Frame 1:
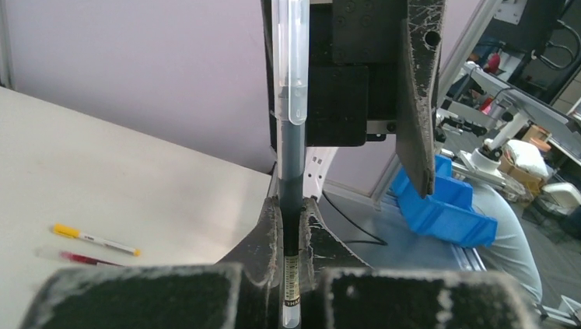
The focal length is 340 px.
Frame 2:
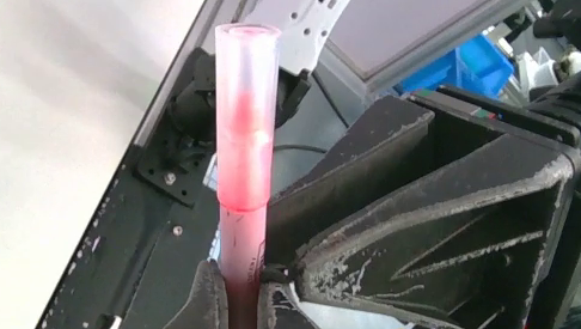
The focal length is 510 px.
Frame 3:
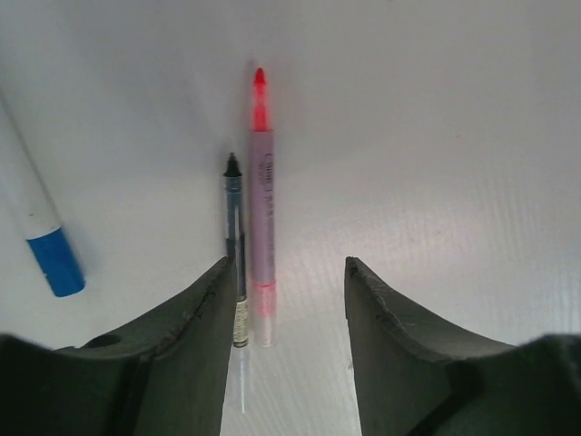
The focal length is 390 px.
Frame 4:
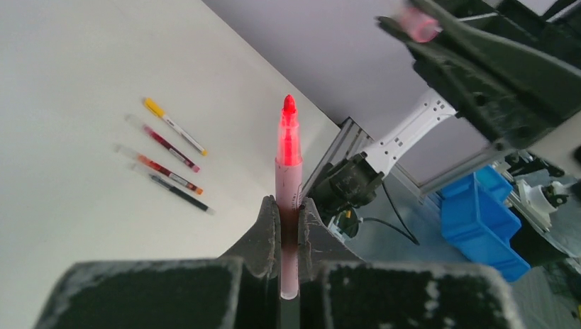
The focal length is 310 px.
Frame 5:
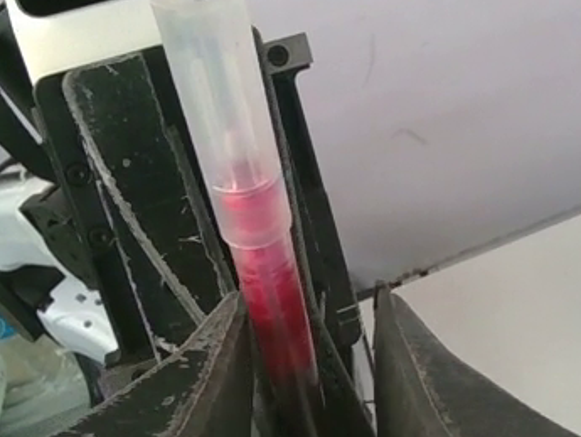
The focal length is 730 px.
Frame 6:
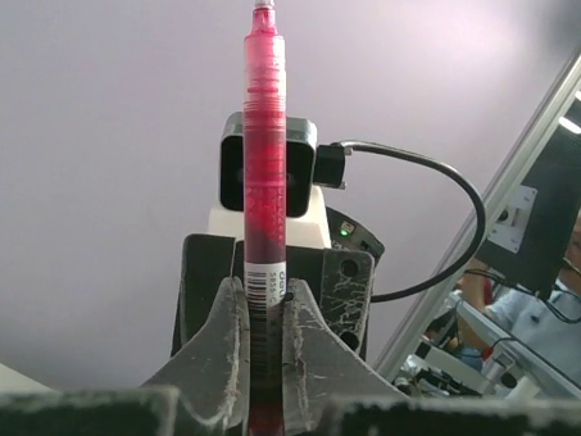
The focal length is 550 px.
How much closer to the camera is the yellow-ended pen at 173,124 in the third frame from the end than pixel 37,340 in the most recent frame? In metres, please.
0.329
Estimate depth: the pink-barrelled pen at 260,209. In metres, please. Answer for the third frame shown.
0.187
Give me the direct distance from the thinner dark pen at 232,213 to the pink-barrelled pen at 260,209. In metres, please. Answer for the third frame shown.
0.014
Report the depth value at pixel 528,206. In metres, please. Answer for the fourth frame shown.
1.143
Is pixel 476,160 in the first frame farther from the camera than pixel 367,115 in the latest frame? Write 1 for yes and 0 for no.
1
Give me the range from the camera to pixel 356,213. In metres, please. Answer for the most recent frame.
0.861
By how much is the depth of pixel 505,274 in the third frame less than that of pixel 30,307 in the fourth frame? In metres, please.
0.122
